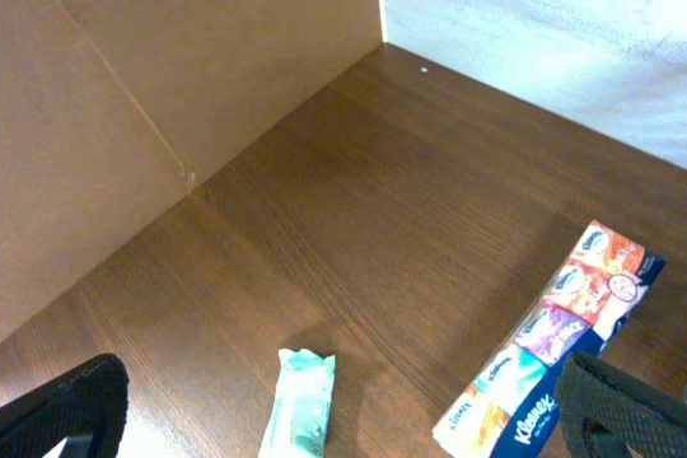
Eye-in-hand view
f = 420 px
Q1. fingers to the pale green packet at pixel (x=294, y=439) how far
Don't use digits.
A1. thirty-two centimetres

